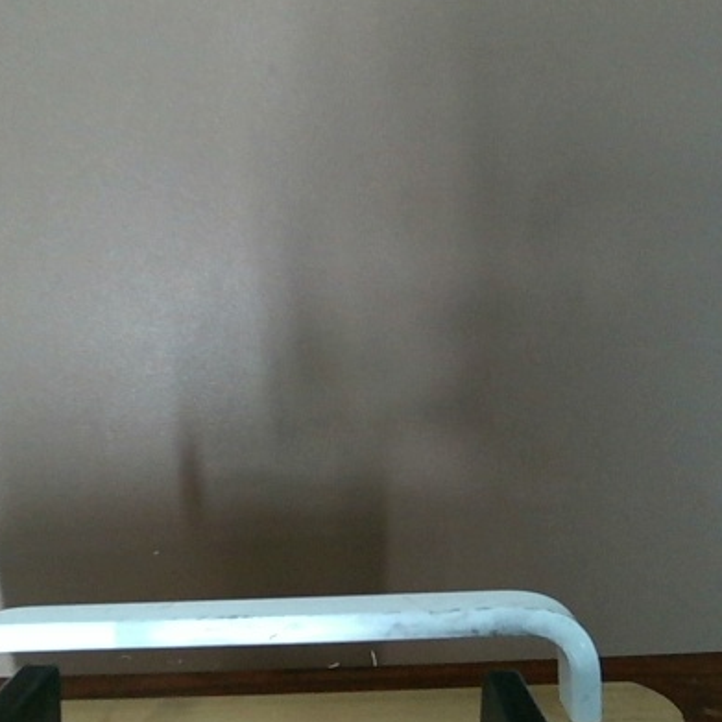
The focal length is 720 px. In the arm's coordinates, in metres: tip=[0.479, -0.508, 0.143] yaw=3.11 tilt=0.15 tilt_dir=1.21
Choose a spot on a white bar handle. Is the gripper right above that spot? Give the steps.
White bar handle: at (499, 612)
Where the gripper would land: (279, 650)
Gap right in the image ≈ 0.055 m
Gap up in the image ≈ 0.008 m
Image right, in the arm's axes = (cos(yaw), sin(yaw)) = (cos(3.11), sin(3.11)) = (-1.000, 0.032)
Image up, in the arm's axes = (-sin(yaw), cos(yaw)) = (-0.032, -1.000)
Move = gap right × image right + gap up × image up = 0.055 × (-1.000, 0.032) + 0.008 × (-0.032, -1.000) = (-0.055, -0.006) m
Target = tip + move = (0.479, -0.508) + (-0.055, -0.006) = (0.424, -0.514) m
Distance to move = √((-0.055)² + (-0.006)²) = 0.055 m
Lined up (within 0.02 m)? 0.055 ≥ 0.02, so no
